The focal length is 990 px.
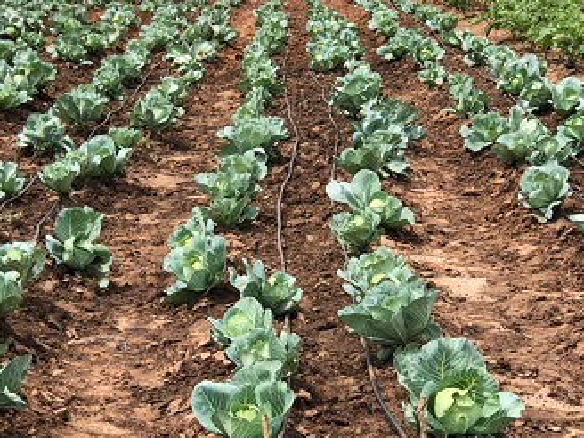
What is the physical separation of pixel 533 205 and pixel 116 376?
3134 mm

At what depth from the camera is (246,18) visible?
19521mm

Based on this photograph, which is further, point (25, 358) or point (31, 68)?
point (31, 68)

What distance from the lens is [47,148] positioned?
26.1 feet

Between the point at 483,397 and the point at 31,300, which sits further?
the point at 31,300

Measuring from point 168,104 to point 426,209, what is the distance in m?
3.01

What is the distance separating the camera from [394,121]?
27.0 ft

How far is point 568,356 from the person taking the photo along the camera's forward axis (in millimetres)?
4641

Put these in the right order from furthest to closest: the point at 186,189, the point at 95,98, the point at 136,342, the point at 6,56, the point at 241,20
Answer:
1. the point at 241,20
2. the point at 6,56
3. the point at 95,98
4. the point at 186,189
5. the point at 136,342

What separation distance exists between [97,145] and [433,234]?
95.9 inches

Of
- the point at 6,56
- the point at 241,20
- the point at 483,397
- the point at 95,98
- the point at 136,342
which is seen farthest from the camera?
the point at 241,20

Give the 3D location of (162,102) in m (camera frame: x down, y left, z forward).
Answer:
(-1.05, 1.16, 8.90)

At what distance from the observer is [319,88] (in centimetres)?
1128

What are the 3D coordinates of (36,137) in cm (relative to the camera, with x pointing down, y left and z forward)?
(-64, 204, 777)

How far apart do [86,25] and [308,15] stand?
4620 mm

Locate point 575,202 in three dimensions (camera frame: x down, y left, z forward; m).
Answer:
(-0.11, -1.79, 6.54)

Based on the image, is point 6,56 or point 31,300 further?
point 6,56

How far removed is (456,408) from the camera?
130 inches

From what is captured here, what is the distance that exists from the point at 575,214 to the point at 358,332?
243 cm

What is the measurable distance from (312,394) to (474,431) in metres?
0.78

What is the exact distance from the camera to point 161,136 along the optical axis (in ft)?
29.9

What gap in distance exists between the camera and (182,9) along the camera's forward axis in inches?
757

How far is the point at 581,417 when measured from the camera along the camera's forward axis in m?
3.93
